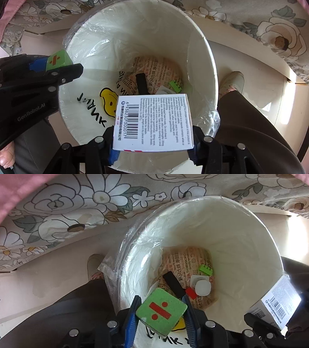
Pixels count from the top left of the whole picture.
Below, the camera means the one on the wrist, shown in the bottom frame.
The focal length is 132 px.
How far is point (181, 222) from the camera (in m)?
0.175
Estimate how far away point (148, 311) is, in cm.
9.1
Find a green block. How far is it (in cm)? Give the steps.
Pixel: (161, 313)
Edges: (145, 300), (177, 322)
Apparent size = √((177 - 145)² + (322 - 300)²) = 39 px
Real size ≈ 2.8 cm
Distance = focal length × real size / apparent size = 132 × 2.8 / 39 = 9.5 cm
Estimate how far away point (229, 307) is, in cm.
27.5
